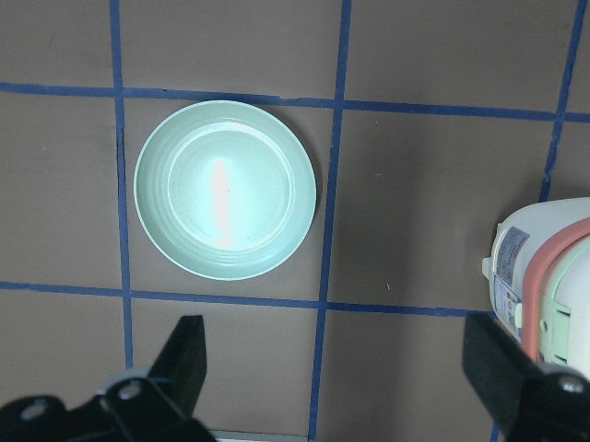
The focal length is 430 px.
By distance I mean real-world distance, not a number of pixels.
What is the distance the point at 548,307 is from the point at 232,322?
339mm

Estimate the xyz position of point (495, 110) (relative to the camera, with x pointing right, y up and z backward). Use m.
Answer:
(0.218, 0.124, -0.471)

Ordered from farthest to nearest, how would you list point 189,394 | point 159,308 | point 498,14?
1. point 159,308
2. point 498,14
3. point 189,394

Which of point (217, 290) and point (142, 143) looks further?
point (217, 290)

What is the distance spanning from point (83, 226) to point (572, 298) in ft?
1.644

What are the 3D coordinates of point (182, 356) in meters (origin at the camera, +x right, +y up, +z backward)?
(-0.032, -0.037, -0.118)

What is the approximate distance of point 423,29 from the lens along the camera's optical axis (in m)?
0.458

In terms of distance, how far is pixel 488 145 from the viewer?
47.8cm

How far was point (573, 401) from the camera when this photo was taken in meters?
0.100

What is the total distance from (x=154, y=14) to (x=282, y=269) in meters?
0.317

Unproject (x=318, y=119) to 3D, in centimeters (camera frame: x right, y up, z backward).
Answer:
(2.4, 11.6, -47.7)

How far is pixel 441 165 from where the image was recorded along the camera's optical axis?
19.03 inches

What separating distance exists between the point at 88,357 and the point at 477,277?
489 mm

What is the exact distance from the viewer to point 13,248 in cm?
51.3

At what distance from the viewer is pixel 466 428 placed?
543 mm

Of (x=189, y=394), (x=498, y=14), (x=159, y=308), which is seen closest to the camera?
(x=189, y=394)

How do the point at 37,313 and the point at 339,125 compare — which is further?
the point at 37,313

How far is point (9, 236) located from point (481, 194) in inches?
21.93

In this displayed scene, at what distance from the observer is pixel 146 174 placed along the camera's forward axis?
484 mm

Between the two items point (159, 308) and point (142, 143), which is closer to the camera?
point (142, 143)

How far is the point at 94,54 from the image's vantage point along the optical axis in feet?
1.542

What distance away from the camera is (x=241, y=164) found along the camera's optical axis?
0.485 m

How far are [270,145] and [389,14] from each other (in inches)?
7.41
